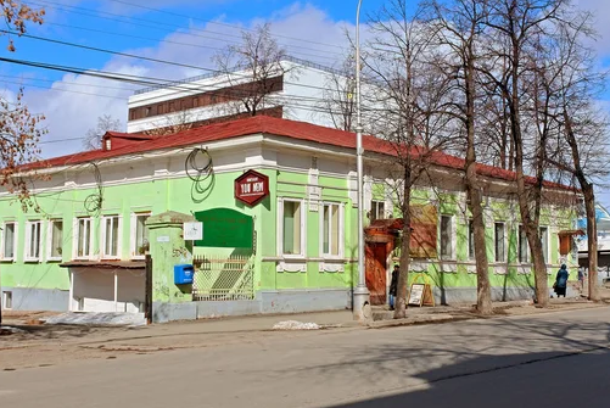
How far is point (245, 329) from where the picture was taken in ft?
61.9

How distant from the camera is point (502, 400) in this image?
28.9ft

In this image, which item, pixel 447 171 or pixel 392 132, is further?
pixel 447 171

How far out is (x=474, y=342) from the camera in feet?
48.9

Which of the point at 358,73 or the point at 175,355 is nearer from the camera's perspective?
the point at 175,355

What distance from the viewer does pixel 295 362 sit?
12.4 metres

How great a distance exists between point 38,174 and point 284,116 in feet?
133

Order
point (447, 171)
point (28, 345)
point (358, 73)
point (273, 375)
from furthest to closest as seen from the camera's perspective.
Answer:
point (447, 171), point (358, 73), point (28, 345), point (273, 375)

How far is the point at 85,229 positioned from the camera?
29.2 meters

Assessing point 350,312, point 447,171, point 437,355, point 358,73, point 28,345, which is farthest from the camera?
point 447,171

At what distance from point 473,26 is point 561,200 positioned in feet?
41.8

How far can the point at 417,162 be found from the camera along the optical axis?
2202cm

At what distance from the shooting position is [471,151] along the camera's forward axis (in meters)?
23.3

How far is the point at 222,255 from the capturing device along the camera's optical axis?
2370cm

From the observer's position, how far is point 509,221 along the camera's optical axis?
113 ft

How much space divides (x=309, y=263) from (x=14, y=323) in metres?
9.63

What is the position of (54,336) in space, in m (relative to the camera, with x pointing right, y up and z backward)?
(-6.19, -3.27, -17.77)

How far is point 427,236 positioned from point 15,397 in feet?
70.0

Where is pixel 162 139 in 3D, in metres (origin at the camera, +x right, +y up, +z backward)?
(-5.76, 2.61, -29.14)

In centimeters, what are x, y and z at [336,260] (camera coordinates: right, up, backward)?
(110, -195, -2544)

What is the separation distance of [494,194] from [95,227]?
1780 centimetres

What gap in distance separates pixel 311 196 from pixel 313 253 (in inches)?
76.5
